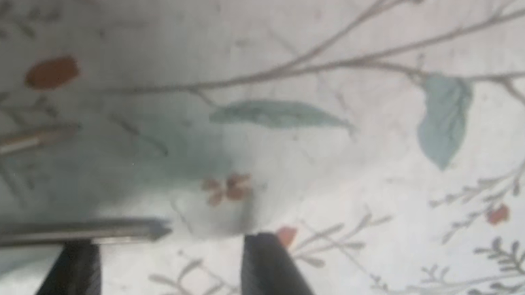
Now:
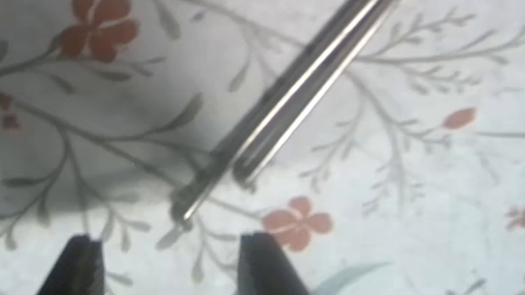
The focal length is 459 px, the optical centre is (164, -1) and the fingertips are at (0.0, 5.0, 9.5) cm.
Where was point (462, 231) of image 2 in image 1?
[137, 216]
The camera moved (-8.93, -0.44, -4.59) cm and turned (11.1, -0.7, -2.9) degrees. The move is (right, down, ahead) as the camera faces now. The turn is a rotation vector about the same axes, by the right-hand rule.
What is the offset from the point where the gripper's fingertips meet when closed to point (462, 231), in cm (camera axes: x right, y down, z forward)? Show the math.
Match in image 1: (137, 216)
Lens distortion: small
Without the rotation = (137, 216) rotated by (-11.1, 0.7, 2.9) degrees = (125, 335)
Shift in x = 125 - 462 = -337 px
Pixels from centre = 125 - 164 = -39 px
Depth = (focal length * move right - pixels from centre * move ahead) / shift = (459 * (-8.93) - (-39) * (-4.59)) / (-337) = (-4098.87 - 179.01) / (-337) = -4277.88 / (-337) = 12.7 cm
Right of the camera ≈ 8.2 cm
Down from the camera ≈ 6.0 cm
From the fingertips = (right, down, depth) - fingertips = (8.2, 6.0, 12.7) - (0.0, 5.0, 9.5) = (8.2, 1.0, 3.2) cm
Would closing now pinch that exact spot? no
